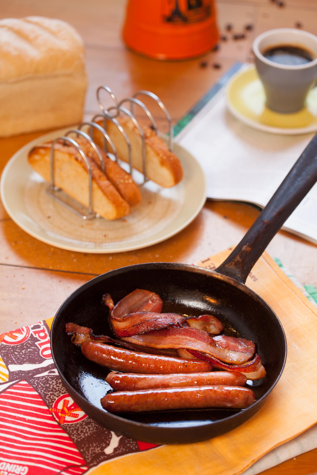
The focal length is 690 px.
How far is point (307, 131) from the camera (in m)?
0.90
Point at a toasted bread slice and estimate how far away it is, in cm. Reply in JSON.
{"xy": [79, 179], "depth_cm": 75.2}
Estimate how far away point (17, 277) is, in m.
0.71
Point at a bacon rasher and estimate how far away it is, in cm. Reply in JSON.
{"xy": [188, 343], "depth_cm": 59.1}
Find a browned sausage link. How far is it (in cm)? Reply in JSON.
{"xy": [179, 398], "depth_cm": 54.2}
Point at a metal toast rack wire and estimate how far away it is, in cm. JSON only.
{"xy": [107, 142], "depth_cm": 83.8}
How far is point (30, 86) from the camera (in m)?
0.86
